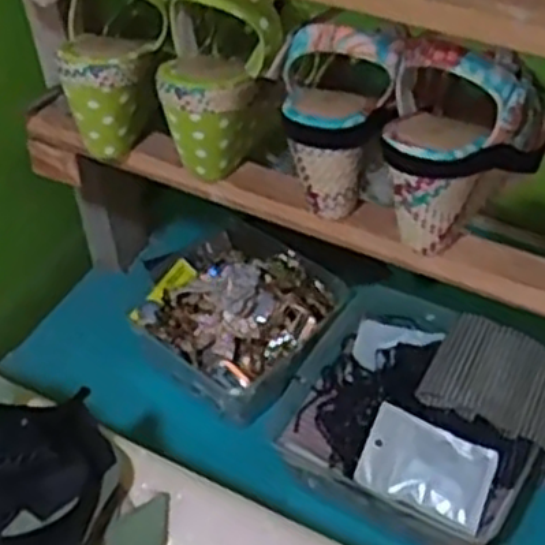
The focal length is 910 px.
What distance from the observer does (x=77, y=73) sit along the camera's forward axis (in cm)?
63.0

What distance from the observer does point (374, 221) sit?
2.096 feet

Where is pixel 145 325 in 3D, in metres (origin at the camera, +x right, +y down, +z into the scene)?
(-0.113, 0.047, 0.827)

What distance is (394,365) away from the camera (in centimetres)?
79.7

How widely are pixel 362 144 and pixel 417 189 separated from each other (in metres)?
0.052

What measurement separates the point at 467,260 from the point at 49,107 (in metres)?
0.365

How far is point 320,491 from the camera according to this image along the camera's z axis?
0.752m

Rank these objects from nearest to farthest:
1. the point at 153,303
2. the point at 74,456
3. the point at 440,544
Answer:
the point at 74,456 → the point at 440,544 → the point at 153,303

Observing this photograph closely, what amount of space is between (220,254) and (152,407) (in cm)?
16.2

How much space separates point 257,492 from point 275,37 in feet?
1.265

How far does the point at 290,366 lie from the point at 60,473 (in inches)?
10.19

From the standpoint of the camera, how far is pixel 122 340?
89.1cm

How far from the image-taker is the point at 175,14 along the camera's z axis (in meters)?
0.641

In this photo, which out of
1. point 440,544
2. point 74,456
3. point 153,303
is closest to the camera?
point 74,456

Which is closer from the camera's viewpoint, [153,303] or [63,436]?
[63,436]

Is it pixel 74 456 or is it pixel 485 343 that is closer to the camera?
pixel 74 456

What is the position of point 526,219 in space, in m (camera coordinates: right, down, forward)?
(0.279, -0.059, 0.994)

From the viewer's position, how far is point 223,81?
600 mm

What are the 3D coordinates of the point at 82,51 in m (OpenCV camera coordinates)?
(-0.136, -0.158, 0.648)

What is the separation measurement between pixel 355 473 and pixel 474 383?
0.119m

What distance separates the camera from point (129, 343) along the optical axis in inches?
34.88

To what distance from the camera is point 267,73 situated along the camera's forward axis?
60.8 centimetres
